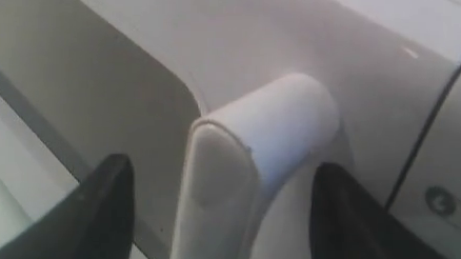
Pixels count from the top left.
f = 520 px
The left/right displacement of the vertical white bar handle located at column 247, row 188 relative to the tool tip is 0.5 cm to the right.
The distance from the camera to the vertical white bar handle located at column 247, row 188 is 9.9 cm.
